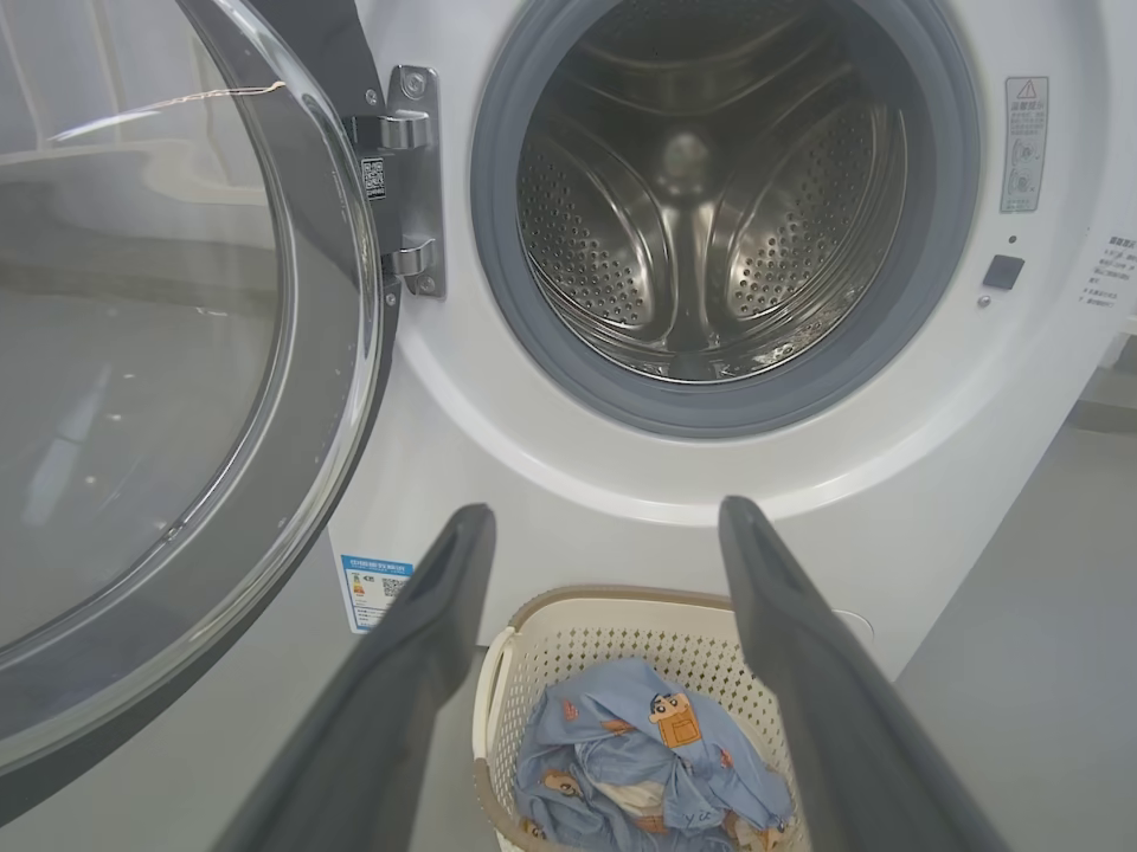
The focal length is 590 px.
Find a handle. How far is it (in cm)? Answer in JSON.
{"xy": [499, 652], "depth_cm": 43.0}
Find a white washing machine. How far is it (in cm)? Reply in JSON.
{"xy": [720, 311], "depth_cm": 45.3}
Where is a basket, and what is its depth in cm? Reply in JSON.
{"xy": [583, 625], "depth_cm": 52.3}
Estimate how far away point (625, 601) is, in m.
0.52
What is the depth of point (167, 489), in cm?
24.0
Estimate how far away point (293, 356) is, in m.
0.26
